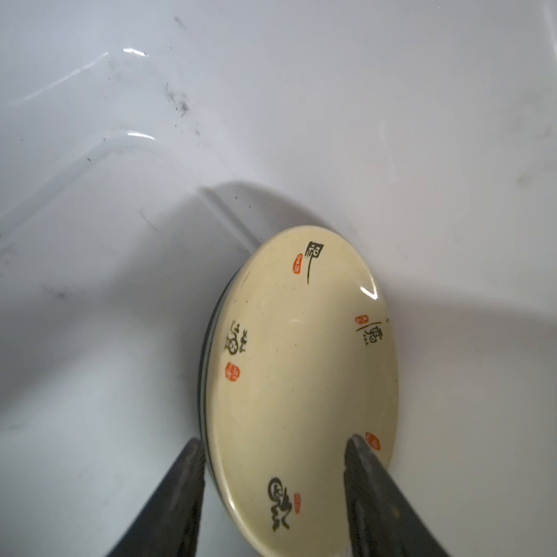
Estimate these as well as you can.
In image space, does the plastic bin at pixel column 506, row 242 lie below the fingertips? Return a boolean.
False
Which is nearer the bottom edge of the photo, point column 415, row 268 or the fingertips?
The fingertips
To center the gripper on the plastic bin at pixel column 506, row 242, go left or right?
Right
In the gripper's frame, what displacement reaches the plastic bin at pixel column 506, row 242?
4.7 inches to the right, 1.1 inches up and 3.4 inches forward
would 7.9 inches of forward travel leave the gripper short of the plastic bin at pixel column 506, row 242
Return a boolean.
False
